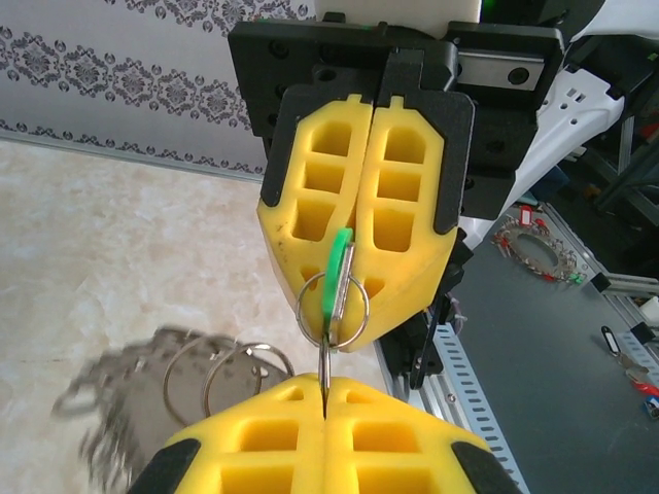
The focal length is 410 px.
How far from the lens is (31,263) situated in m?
0.41

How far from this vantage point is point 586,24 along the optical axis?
0.21 meters

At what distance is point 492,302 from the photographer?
61.8cm

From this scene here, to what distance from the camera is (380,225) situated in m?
0.10

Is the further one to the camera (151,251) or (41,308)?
(151,251)

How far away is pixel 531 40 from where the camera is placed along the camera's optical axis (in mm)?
119

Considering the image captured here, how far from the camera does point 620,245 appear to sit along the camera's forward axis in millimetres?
2971

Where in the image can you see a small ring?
(299, 310)

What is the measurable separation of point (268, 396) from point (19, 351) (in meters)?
0.37

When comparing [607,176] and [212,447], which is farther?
[607,176]

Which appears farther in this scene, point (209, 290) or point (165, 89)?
point (165, 89)

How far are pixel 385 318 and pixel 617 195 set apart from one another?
13.426ft

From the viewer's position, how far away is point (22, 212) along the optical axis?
1.466ft

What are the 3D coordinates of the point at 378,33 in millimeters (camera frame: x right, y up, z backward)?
(17, 65, -120)

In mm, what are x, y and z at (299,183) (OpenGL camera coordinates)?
(-6, 18, -107)

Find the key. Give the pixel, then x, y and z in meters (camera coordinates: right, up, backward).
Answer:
(339,268), at (0.004, -0.004, -0.090)

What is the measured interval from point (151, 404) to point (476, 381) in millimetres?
365

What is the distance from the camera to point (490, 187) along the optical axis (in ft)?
0.49

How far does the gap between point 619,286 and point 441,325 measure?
0.45 m
